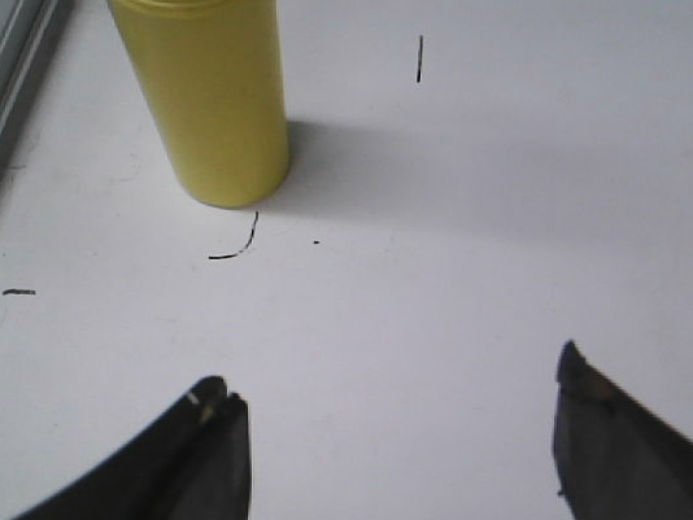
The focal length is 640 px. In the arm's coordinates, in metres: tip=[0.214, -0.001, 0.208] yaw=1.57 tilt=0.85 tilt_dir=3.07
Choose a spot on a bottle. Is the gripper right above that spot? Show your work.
Bottle: pixel (195, 11)
Going straight down, the gripper lands at: (371, 516)
Error right in the picture ~ -0.064 m
Error up in the picture ~ 0.150 m
Picture right, in the arm's axes = (cos(yaw), sin(yaw)) = (cos(1.57), sin(1.57)) = (0.001, 1.000)
Picture up, in the arm's axes = (-sin(yaw), cos(yaw)) = (-1.000, 0.001)
Move = error right * picture right + error up * picture up = -0.064 * (0.001, 1.000) + 0.150 * (-1.000, 0.001) = (-0.150, -0.064) m
Target = tip + move = (0.214, -0.001) + (-0.150, -0.064) = (0.064, -0.065) m
Length of the move = sqrt((-0.150)**2 + (-0.064)**2) = 0.163 m
Lined up (within 0.02 m)? 0.163 >= 0.02, so no
